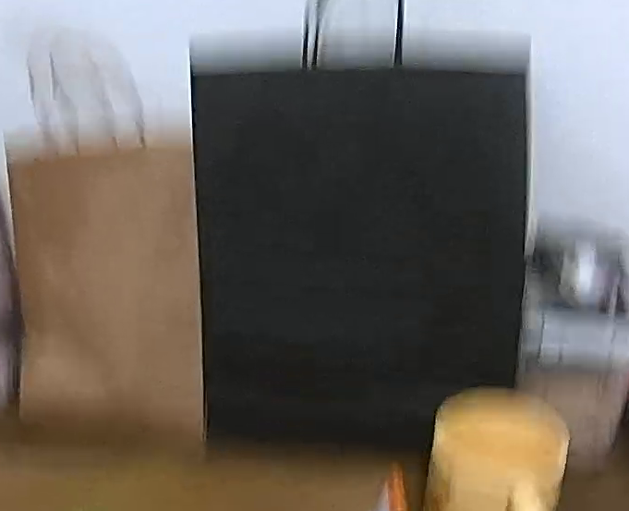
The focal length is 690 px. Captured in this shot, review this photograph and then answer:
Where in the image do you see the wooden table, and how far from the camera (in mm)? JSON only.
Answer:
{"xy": [148, 479], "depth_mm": 420}

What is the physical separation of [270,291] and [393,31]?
248 millimetres

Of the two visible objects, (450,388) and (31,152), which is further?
(31,152)

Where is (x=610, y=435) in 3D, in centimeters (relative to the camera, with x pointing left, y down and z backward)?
(-25.9, 14.1, -53.8)

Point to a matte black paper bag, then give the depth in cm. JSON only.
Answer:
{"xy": [362, 237], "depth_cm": 51.2}

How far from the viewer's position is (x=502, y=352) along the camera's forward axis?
51.3 cm

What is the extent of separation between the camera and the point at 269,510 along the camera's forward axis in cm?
42.0

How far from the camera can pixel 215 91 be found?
1.663 ft

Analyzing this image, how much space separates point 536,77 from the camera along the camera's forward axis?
22.29 inches

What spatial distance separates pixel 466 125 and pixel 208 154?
0.194 meters

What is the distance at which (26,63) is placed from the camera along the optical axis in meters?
0.621

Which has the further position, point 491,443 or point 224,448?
point 224,448

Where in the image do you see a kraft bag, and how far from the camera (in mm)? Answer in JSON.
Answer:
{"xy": [107, 285], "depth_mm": 599}

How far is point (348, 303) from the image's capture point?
20.70 inches

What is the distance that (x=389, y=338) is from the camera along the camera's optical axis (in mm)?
526

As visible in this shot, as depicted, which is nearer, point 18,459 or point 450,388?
point 18,459

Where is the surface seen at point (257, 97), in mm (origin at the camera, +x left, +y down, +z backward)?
(39, -118, -503)

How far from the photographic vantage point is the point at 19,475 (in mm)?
426

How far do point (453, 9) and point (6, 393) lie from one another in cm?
56.8

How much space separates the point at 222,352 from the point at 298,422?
8.6cm

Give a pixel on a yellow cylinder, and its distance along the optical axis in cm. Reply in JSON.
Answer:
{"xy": [494, 465], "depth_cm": 42.8}
